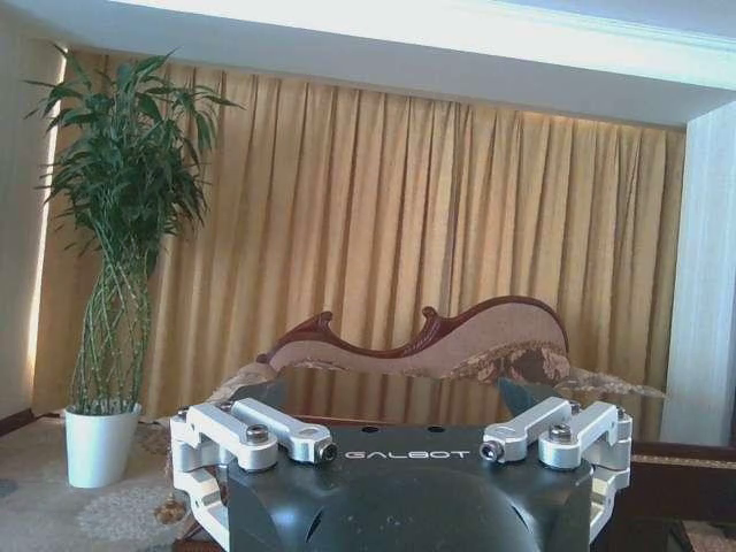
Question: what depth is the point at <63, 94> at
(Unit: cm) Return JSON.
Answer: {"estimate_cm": 212.4}

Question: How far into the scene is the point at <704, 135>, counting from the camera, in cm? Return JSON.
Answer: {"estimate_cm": 262.8}

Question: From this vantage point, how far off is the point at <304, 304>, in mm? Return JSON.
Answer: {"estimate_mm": 2945}

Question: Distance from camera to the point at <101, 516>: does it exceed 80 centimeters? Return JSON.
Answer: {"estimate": true}

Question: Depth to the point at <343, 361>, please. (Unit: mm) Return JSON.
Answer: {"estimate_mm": 2356}

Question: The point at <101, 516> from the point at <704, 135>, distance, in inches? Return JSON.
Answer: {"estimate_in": 144.0}

